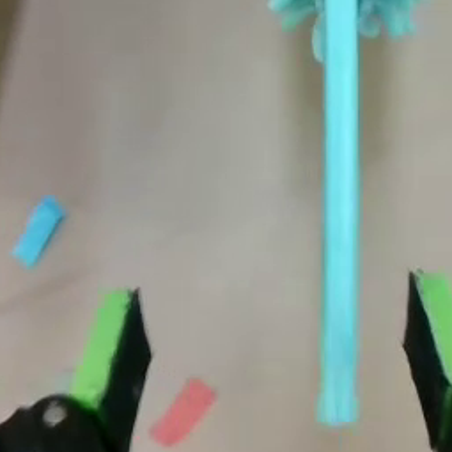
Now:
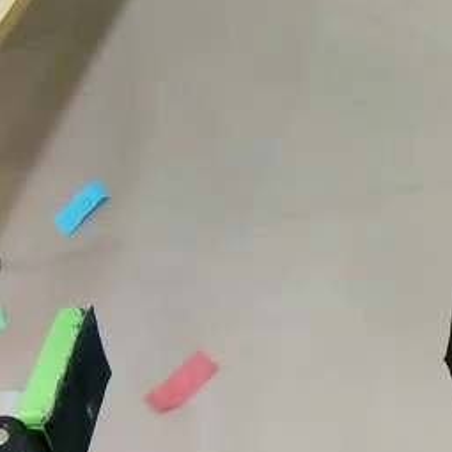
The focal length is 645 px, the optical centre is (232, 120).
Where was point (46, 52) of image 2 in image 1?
out of view
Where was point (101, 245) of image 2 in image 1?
[69, 273]
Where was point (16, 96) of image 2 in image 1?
out of view
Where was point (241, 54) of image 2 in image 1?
out of view
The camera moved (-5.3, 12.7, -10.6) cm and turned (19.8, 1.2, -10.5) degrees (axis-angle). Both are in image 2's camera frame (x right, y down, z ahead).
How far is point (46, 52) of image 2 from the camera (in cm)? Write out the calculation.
Match in image 1: out of view, so can't triangulate
Estimated depth ≈ 59.4 cm
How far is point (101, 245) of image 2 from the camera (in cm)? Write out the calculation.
Match in image 1: (69, 273)
Lens distortion: too large to triangulate
Estimated depth ≈ 47.6 cm
